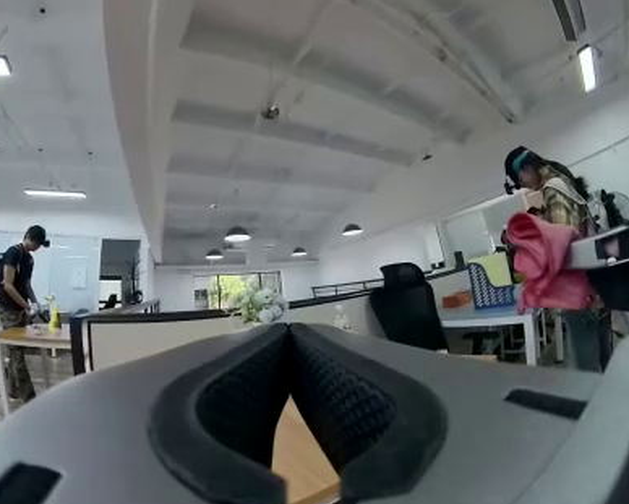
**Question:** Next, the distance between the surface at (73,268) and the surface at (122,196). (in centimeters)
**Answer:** 184.8 cm

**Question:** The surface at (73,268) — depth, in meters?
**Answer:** 3.610 m

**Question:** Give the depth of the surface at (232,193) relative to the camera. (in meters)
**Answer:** 5.415 m

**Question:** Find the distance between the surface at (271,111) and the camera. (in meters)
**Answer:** 2.187 m

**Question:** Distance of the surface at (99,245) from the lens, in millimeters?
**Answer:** 3983 mm

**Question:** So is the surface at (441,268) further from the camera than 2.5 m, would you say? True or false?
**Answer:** True

